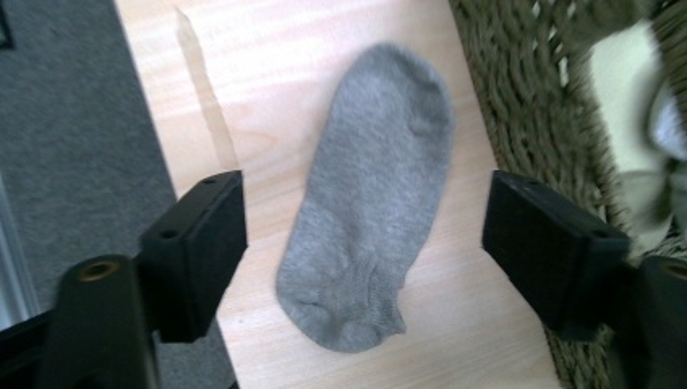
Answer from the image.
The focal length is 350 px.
- Is point (553, 158) set back farther from the camera than point (342, 101)? Answer yes or no.
= no
- depth from camera for point (373, 209)
Measure in centimeters. Roughly is fine.
= 18
- How far off is point (287, 221) from whoever took this picture? Measure in centimeters. Roughly is fine.
= 19
